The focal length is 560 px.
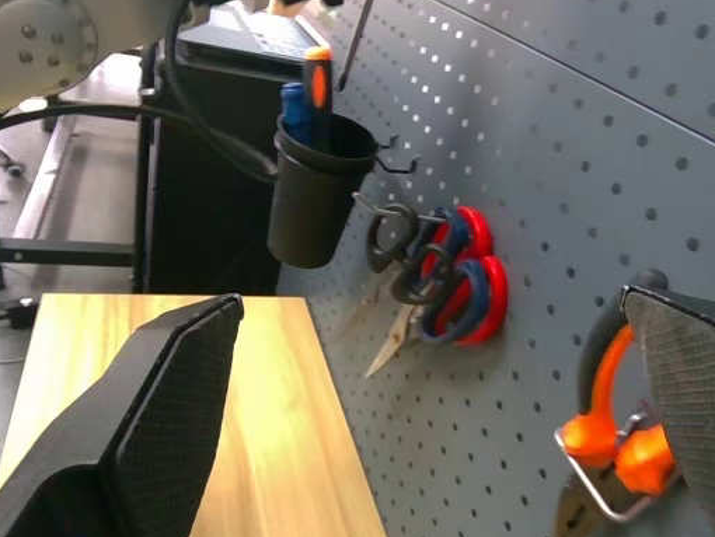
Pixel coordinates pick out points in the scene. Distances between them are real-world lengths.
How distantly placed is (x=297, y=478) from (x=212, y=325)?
0.43 meters

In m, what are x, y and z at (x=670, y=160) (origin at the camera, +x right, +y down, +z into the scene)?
(0.130, -0.045, 0.220)

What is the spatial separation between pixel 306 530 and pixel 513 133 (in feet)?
1.14

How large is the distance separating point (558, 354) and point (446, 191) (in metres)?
0.15

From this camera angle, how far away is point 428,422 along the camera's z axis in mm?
399

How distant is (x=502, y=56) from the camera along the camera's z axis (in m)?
0.33

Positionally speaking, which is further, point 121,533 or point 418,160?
point 418,160

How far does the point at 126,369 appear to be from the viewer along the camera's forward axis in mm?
75

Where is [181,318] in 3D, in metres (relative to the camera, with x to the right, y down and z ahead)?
(-0.027, 0.008, 0.088)

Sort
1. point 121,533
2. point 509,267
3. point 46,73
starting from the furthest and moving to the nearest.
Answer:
point 509,267 > point 46,73 > point 121,533

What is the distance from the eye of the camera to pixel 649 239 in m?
0.23

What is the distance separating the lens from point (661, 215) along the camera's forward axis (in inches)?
8.80

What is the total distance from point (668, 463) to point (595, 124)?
15.4 cm

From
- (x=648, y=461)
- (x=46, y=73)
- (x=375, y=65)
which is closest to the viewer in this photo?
(x=648, y=461)

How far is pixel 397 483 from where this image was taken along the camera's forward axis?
17.52 inches

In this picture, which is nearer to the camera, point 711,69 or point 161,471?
point 161,471

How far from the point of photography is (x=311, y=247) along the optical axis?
1.520 ft

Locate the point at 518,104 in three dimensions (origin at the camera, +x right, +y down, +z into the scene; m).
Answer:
(0.093, -0.095, 0.314)

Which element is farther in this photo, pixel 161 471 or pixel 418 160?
pixel 418 160

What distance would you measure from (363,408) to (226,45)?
1.838 ft

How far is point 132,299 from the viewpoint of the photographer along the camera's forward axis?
2.075 ft

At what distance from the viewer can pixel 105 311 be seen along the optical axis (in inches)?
23.76

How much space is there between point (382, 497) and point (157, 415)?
43.9 cm
